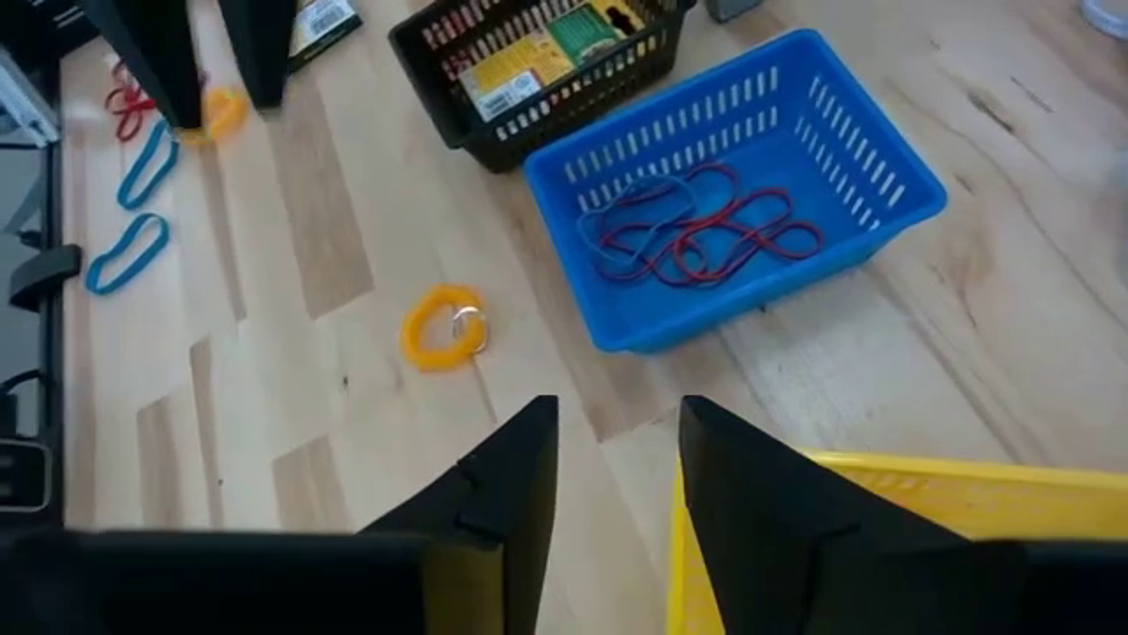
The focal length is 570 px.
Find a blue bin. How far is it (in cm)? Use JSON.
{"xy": [741, 168], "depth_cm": 31.2}
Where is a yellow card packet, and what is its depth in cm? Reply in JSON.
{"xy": [550, 39], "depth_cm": 37.1}
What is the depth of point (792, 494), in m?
0.066
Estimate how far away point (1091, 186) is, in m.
0.268
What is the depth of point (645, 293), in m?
0.300
